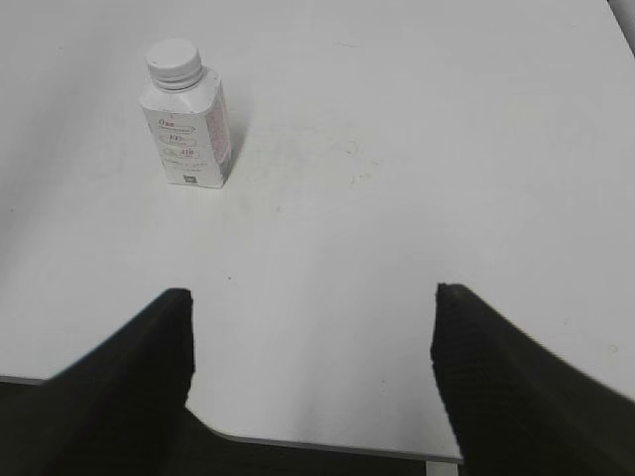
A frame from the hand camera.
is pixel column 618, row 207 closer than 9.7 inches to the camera No.
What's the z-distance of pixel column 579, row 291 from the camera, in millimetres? 375
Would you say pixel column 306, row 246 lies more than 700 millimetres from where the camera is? No.
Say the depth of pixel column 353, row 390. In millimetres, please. 332
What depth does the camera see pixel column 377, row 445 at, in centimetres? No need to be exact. 31
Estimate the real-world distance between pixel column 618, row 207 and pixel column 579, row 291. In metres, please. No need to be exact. 0.10
